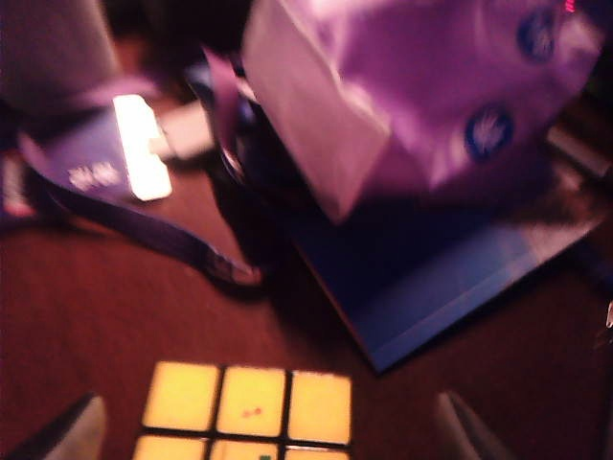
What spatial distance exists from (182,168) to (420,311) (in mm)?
139

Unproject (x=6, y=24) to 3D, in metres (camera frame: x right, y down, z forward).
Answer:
(-0.132, -0.088, 0.186)

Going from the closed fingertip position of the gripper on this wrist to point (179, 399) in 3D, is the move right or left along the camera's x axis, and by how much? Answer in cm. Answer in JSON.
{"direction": "left", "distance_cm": 2.8}

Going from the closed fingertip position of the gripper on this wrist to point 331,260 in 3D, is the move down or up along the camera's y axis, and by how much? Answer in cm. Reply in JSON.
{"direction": "up", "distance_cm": 2.2}

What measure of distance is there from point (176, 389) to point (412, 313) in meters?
0.111

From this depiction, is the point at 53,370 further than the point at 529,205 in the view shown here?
No

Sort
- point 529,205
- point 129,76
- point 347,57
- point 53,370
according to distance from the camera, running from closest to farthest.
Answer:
point 347,57
point 53,370
point 529,205
point 129,76

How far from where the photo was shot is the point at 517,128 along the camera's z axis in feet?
0.633

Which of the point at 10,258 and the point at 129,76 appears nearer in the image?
the point at 10,258

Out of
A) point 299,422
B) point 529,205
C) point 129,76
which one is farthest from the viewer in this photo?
point 129,76

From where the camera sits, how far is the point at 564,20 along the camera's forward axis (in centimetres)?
19.7

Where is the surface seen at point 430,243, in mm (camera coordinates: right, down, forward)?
(57, 7, 209)

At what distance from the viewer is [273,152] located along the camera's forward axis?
216 millimetres

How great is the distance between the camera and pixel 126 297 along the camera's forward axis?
193 millimetres

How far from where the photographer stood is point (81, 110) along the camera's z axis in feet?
0.755

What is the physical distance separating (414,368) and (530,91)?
130mm

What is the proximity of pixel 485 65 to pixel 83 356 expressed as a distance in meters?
0.203

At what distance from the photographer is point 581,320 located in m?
0.209

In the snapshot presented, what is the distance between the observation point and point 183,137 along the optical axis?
227 mm

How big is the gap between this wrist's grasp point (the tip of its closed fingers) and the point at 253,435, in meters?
0.030

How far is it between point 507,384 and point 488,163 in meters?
0.097

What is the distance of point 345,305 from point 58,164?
0.156m

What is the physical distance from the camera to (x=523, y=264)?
0.210m

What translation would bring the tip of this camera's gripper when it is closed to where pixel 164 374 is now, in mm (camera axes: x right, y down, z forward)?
(-33, 4, 29)

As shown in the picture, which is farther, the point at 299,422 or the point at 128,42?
the point at 128,42

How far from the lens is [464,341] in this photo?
0.650ft

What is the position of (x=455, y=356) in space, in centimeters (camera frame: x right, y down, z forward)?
(6.4, 5.7, 19.4)
